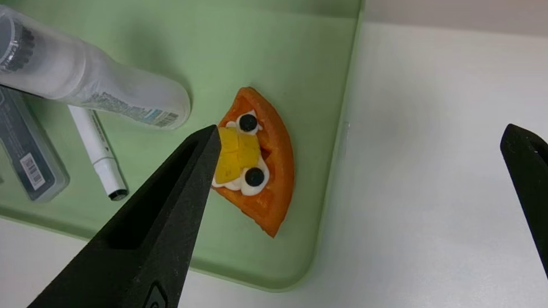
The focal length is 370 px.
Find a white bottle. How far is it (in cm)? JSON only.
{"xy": [17, 52], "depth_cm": 18.3}
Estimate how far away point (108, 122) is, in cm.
34.2
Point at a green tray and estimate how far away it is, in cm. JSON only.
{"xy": [224, 23], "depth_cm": 33.1}
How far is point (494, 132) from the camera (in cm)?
27.6
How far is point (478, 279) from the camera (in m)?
0.266
